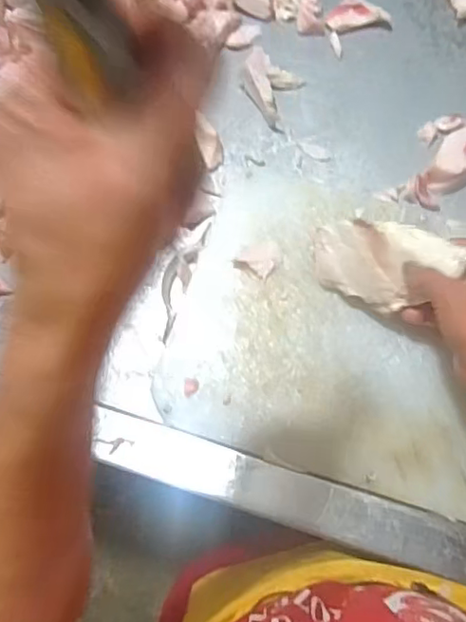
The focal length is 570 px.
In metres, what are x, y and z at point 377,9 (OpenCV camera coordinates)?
(0.179, -0.376, 0.677)

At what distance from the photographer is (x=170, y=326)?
0.603 meters

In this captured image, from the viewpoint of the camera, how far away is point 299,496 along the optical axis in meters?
0.559

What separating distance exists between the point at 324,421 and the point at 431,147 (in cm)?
33.8

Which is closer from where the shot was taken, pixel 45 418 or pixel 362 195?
pixel 45 418

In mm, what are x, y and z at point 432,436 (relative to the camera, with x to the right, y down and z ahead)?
(194, 121, 545)

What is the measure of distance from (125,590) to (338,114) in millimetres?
1113

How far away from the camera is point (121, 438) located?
0.590 metres

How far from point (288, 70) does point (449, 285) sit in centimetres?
37.9

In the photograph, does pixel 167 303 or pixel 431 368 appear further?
pixel 167 303

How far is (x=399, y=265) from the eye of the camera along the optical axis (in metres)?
0.512

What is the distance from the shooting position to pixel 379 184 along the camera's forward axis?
0.634 metres

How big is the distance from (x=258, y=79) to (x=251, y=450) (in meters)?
0.416

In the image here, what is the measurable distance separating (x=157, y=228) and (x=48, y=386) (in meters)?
0.078

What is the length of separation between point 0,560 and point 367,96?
23.89 inches

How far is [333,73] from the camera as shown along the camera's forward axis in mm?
681

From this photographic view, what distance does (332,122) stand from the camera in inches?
26.12

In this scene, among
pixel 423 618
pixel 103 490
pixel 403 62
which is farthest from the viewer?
pixel 103 490

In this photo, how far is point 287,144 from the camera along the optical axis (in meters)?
0.662

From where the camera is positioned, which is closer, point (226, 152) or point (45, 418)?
point (45, 418)

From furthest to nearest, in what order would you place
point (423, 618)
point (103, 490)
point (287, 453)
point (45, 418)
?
1. point (103, 490)
2. point (287, 453)
3. point (423, 618)
4. point (45, 418)

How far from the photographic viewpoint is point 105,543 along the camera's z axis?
1.313 m

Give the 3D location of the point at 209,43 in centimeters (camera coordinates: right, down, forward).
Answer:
(-2.8, -32.4, 68.1)
